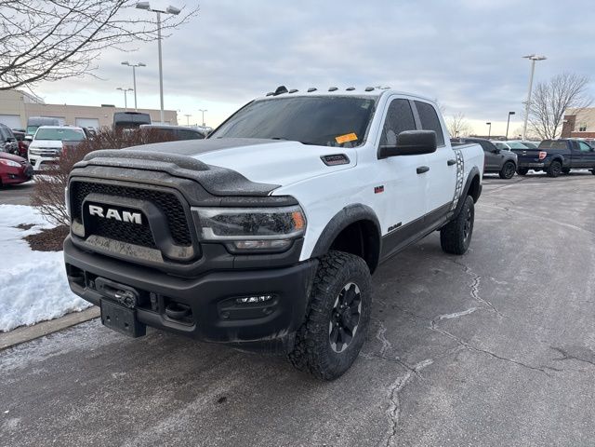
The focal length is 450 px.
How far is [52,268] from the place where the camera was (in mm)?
4562

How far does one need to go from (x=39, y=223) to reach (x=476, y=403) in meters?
6.80

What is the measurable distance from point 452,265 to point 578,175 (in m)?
21.4

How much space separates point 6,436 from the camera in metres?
2.47

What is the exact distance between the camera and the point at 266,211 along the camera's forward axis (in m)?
2.34

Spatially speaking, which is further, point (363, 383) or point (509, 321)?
point (509, 321)

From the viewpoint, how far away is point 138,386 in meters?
2.96

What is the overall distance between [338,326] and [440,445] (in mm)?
912

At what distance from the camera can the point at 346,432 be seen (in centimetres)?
252

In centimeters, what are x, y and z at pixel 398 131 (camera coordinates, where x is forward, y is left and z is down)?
(402, -91, -82)

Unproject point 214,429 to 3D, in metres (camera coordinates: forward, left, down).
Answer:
(2.54, 0.47, 1.17)

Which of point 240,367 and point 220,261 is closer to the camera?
point 220,261

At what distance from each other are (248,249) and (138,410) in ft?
4.21

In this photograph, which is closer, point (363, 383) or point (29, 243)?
point (363, 383)

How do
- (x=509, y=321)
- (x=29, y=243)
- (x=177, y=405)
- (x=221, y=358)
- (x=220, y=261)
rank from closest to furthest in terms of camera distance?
(x=220, y=261), (x=177, y=405), (x=221, y=358), (x=509, y=321), (x=29, y=243)

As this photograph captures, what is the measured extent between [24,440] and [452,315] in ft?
11.3

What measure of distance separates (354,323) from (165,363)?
4.58 feet

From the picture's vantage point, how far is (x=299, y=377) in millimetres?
3068

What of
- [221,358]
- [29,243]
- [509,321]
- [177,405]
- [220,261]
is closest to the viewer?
[220,261]

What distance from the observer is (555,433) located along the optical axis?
2.55 meters

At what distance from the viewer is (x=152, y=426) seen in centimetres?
255

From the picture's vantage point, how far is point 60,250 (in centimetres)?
549

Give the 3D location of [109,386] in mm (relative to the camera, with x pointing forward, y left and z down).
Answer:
(2951, 1242, 1076)
